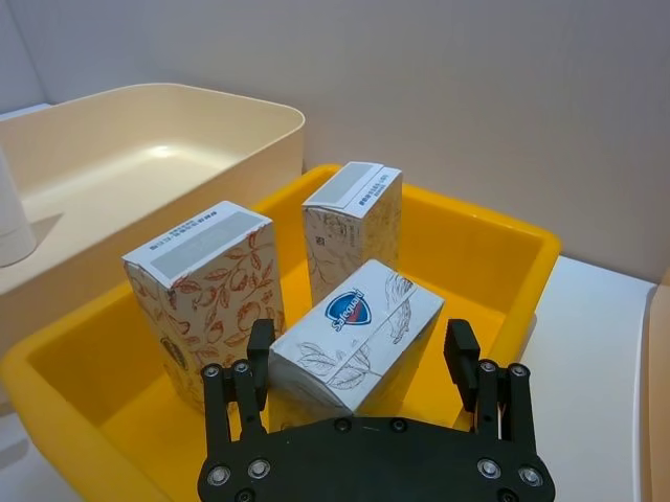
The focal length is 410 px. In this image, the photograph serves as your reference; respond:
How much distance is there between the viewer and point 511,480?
4.14 inches

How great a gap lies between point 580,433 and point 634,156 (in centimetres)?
19.5

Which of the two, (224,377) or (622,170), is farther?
(622,170)

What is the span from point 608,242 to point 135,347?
34.8 cm

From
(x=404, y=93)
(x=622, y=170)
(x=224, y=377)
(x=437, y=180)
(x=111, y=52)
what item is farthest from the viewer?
(x=111, y=52)

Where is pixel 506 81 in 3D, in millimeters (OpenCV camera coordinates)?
(126, -127, 304)

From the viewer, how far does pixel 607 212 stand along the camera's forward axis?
316mm

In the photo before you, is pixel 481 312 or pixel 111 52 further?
pixel 111 52

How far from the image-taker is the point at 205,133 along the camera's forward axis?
47.5 cm

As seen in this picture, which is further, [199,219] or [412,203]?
[412,203]

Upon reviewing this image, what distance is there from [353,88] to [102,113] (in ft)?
0.923

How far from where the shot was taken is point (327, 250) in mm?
220

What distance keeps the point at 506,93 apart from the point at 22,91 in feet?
2.364

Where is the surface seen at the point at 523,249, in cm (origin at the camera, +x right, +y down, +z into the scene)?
(11.6, -0.1, 25.3)

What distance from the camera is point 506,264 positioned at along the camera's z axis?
0.265 meters

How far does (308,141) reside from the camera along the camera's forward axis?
1.417ft

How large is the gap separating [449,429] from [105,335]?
167 millimetres

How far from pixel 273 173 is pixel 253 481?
0.279 meters

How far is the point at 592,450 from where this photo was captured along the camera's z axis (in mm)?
215

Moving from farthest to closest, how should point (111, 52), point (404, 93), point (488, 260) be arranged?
1. point (111, 52)
2. point (404, 93)
3. point (488, 260)

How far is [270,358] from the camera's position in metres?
0.142

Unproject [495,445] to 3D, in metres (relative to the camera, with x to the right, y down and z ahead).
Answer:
(0.044, 0.054, 0.114)

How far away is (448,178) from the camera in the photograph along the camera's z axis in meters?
0.371
